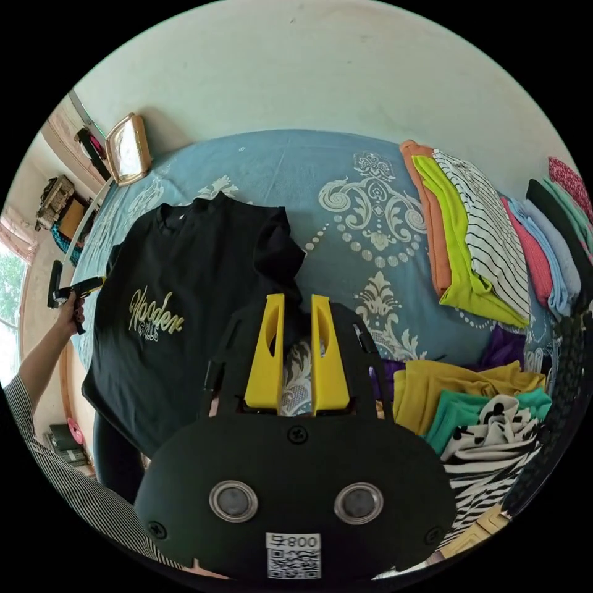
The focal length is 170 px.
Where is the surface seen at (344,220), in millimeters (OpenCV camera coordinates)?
(83, -147, 286)

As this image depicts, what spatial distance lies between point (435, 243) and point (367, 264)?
12.5 centimetres

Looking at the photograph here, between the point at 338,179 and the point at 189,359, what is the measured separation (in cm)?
45.6

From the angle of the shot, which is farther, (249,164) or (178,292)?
(249,164)

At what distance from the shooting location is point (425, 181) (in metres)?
0.228

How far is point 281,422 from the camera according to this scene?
0.048m

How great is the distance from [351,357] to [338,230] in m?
0.260

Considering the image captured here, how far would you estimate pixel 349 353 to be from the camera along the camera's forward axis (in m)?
0.078

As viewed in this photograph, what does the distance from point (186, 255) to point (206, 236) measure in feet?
0.183

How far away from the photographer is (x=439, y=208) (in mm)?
213

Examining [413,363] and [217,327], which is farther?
[217,327]

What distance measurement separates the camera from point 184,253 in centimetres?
30.7

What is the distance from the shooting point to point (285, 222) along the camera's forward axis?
0.289 meters

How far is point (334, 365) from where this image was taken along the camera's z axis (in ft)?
0.239

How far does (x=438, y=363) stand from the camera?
157 millimetres

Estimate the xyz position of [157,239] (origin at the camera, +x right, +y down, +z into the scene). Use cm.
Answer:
(-35.4, -15.5, 33.3)

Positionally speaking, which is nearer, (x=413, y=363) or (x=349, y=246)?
(x=413, y=363)

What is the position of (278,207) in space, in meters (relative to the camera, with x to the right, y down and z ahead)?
(-0.039, -0.181, 0.306)

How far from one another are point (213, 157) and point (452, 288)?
0.689 meters

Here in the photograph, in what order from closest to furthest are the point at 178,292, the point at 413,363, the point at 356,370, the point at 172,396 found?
the point at 356,370 < the point at 413,363 < the point at 172,396 < the point at 178,292

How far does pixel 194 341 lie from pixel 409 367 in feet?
1.048

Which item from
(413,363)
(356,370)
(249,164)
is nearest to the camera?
(356,370)

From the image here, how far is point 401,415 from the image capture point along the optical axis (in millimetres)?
139
